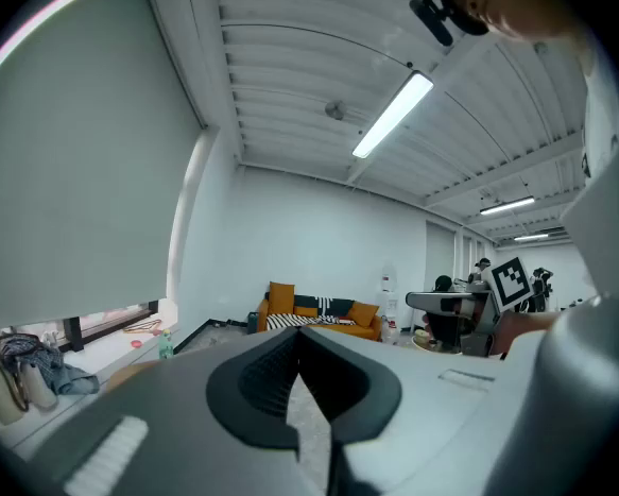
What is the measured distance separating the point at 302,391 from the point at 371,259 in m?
2.411

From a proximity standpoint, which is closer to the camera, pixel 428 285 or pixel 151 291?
pixel 151 291

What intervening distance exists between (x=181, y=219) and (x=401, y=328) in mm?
4168

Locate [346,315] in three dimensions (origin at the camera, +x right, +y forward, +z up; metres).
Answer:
(0.639, 2.587, -1.150)

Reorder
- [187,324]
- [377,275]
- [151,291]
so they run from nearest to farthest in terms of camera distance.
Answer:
[151,291] < [187,324] < [377,275]

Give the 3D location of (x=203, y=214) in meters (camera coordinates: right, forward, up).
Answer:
(-1.234, 1.625, 0.400)

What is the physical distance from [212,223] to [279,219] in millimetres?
1083

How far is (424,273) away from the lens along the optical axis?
3252 millimetres

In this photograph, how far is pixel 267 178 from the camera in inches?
104.88

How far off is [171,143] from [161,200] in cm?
52.9

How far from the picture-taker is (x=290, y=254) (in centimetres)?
263.3

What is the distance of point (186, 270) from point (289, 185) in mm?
2131

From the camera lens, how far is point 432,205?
300.5 cm

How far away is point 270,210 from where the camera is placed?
2623 millimetres

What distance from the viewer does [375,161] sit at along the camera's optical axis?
2380mm

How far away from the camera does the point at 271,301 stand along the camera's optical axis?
231.5 cm

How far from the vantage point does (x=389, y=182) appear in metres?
2.881

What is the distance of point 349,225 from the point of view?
2.929 metres

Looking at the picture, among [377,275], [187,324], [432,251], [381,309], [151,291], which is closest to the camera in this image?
[151,291]

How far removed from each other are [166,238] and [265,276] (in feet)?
5.152

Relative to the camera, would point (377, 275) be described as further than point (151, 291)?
Yes

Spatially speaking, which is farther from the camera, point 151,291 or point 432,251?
point 432,251

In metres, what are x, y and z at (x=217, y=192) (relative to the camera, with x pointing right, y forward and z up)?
(-1.244, 1.908, 0.756)
